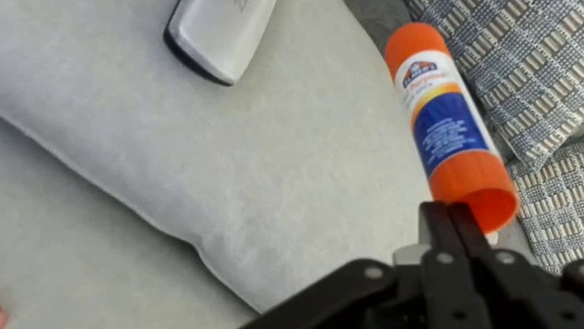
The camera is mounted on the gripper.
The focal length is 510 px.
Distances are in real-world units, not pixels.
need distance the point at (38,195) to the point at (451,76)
approximately 35.1 centimeters
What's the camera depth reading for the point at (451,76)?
approximately 20.2 centimeters
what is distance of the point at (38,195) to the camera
approximately 42.8 centimeters
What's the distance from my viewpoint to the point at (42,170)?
approximately 43.5 centimeters
